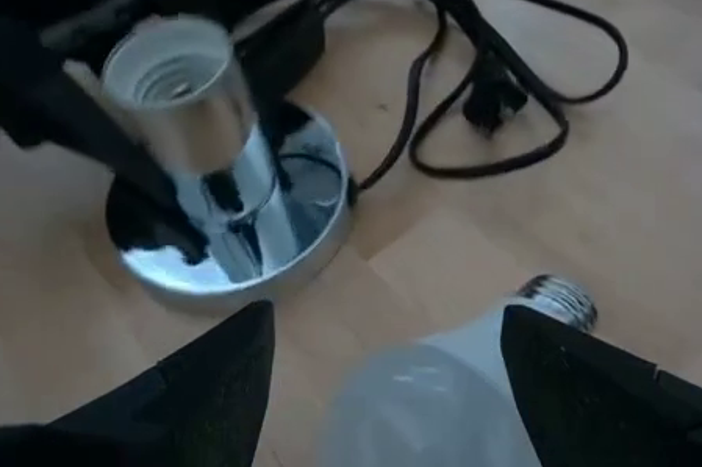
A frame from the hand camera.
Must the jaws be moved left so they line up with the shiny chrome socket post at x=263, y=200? yes
